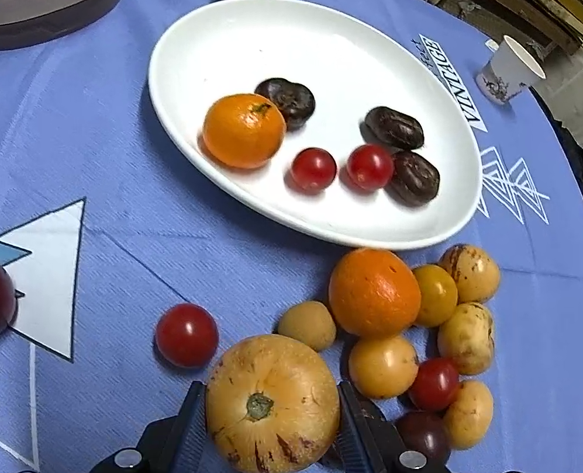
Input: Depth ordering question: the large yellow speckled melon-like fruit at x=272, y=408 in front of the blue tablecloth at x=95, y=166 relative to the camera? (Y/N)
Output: Y
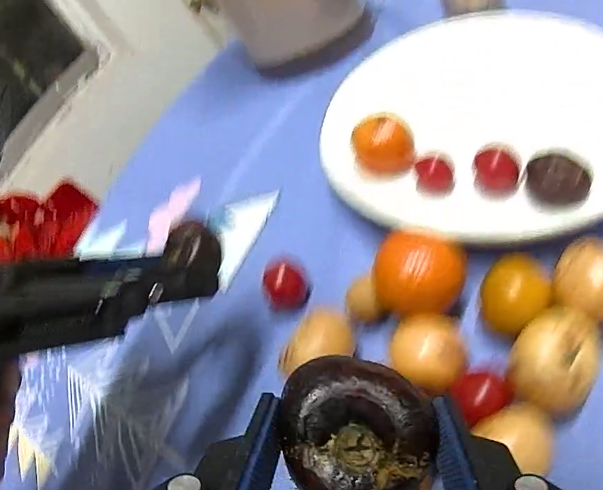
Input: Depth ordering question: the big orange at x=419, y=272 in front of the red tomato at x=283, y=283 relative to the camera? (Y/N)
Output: Y
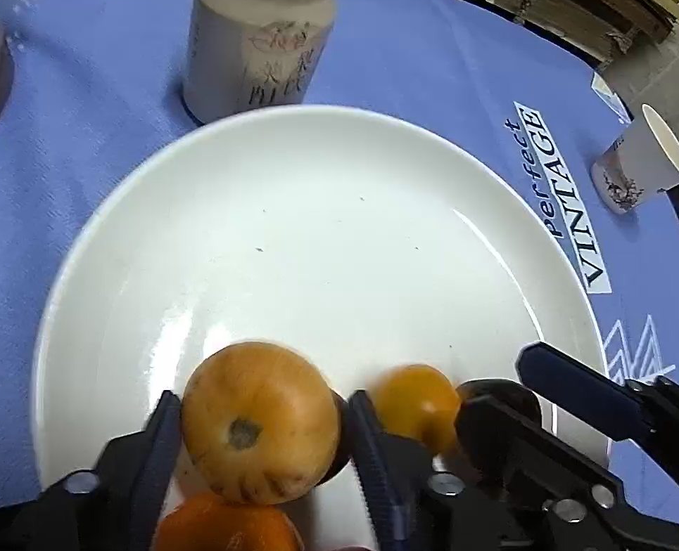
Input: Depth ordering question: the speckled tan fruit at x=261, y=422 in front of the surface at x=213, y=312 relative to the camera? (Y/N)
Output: Y
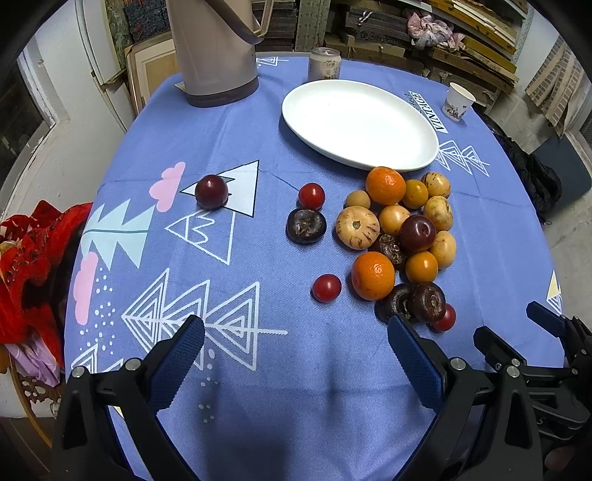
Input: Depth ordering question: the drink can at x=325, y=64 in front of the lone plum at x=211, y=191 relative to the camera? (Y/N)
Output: N
